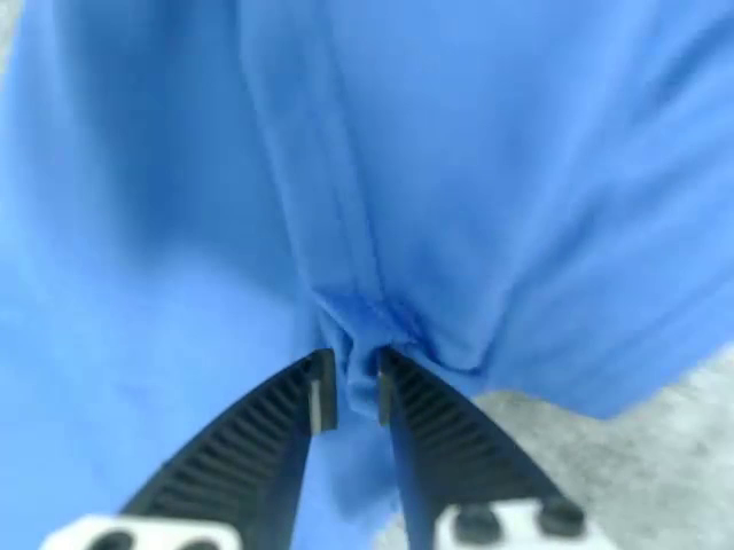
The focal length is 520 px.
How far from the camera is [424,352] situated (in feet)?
0.435

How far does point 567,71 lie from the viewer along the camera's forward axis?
0.106m

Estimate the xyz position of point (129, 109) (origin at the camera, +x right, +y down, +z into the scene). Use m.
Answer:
(-0.050, -0.035, 0.110)

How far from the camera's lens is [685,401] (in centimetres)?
15.3

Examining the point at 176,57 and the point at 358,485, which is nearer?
the point at 176,57

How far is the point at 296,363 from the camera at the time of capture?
0.396 ft

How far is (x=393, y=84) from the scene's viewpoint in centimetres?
10.9

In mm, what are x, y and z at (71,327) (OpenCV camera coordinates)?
(-76, 13, 134)

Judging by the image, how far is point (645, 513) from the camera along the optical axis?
17.0cm

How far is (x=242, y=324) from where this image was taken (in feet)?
0.444

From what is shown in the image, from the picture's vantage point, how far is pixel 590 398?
0.141 m

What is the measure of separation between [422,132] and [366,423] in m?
0.074

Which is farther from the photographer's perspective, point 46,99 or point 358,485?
point 358,485

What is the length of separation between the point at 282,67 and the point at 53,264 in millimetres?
73

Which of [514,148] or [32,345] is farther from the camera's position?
[32,345]

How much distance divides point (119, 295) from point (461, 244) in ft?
0.280

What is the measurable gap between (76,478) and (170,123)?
0.114m
